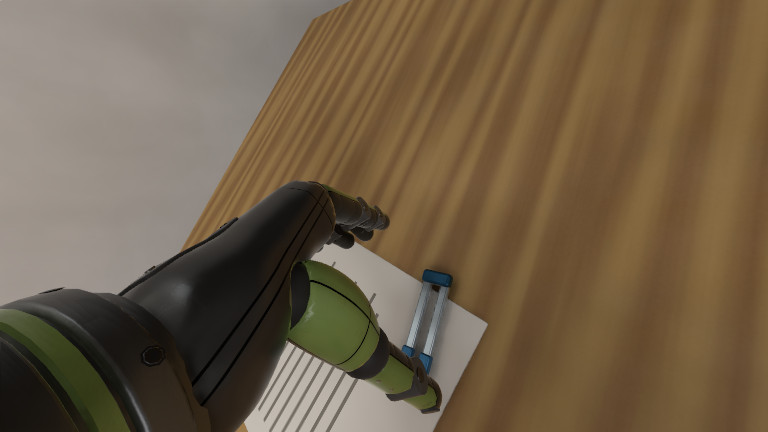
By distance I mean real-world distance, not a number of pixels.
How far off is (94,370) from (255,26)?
1.074m

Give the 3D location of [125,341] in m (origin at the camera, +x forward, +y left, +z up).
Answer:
(0.053, 0.048, -0.023)

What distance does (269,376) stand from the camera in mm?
80

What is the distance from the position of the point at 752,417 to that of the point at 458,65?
1.165ft

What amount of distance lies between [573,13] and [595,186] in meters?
0.195

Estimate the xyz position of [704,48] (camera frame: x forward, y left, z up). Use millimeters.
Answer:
(205, -229, 120)

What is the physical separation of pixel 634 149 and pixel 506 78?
141 millimetres

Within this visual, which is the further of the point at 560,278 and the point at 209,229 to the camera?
the point at 209,229

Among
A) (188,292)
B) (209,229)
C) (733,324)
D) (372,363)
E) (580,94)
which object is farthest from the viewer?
(209,229)

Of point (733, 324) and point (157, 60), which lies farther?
point (157, 60)

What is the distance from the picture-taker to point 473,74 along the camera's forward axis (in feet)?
1.063

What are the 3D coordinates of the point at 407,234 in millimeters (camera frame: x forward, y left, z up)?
(284, -23, -18)

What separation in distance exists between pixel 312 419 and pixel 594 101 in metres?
0.363

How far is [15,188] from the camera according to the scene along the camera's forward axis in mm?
582

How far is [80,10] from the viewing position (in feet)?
2.001

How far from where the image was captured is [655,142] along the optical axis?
19.8 cm

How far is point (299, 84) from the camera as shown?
0.594 metres

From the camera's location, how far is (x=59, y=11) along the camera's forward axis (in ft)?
1.933

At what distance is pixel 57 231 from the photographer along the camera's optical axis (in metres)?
0.634

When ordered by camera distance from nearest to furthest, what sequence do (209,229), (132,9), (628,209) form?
(628,209) < (209,229) < (132,9)

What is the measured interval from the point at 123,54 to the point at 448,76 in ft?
2.572

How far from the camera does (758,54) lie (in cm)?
18.7
